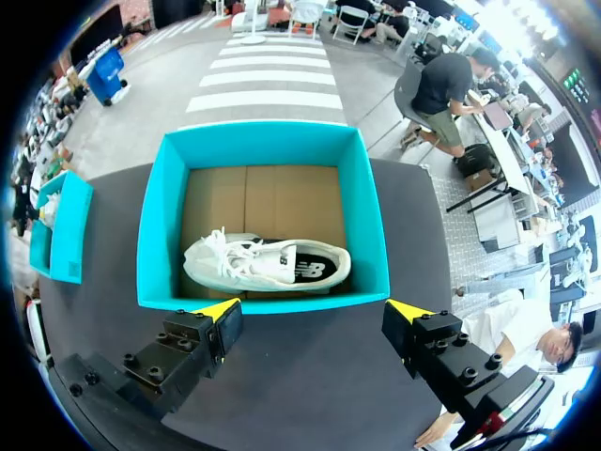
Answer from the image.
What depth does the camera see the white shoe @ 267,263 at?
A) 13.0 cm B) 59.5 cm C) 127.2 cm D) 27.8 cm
D
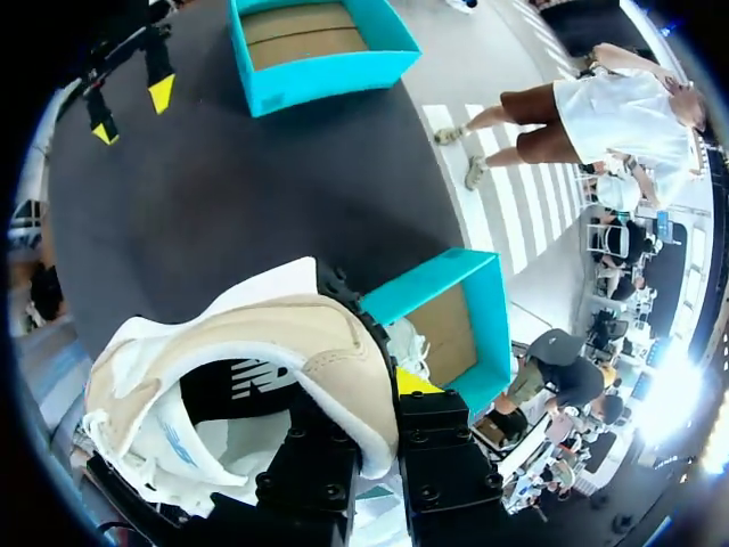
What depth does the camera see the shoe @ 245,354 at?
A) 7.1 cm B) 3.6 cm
A
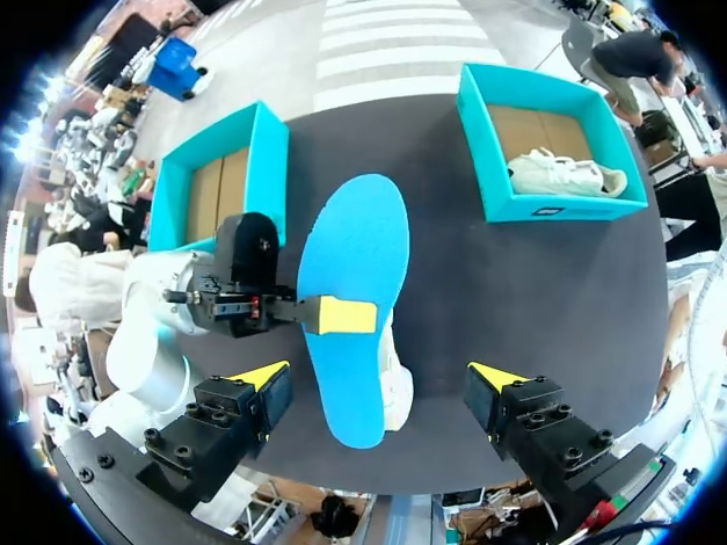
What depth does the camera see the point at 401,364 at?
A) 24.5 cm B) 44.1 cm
B
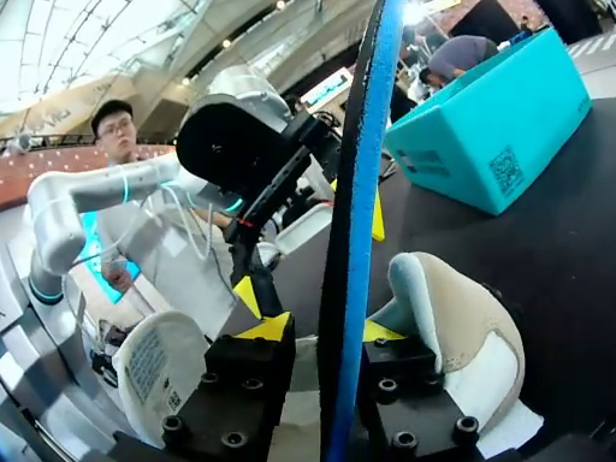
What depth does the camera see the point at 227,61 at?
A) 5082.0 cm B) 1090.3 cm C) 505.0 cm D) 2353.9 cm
C
